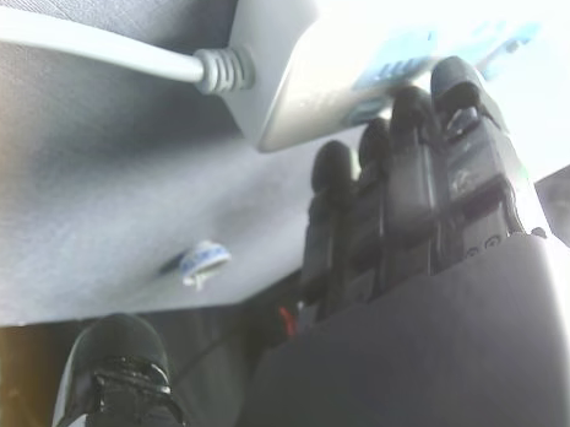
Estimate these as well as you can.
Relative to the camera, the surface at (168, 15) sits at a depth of 12 cm.
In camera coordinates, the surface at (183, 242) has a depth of 31 cm.
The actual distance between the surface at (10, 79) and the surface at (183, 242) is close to 19 cm.
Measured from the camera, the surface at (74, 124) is 15 cm away.
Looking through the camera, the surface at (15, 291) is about 24 cm away.
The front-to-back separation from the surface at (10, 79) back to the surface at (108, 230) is 11 cm.
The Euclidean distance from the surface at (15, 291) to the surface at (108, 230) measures 6 cm.
